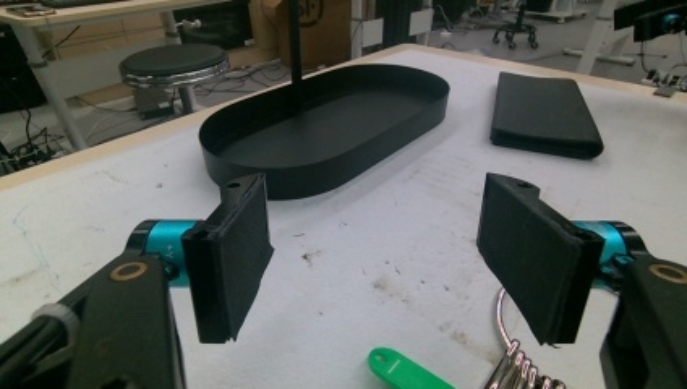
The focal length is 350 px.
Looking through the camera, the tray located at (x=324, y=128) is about 38.4cm away.
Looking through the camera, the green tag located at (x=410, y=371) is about 16.2cm away.
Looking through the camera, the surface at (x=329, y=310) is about 19.6cm away.
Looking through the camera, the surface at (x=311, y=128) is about 38.4cm away.
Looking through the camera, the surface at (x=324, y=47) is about 261.9cm away.
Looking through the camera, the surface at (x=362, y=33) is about 216.7cm away.
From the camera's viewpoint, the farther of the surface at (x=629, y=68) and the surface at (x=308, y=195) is the surface at (x=629, y=68).
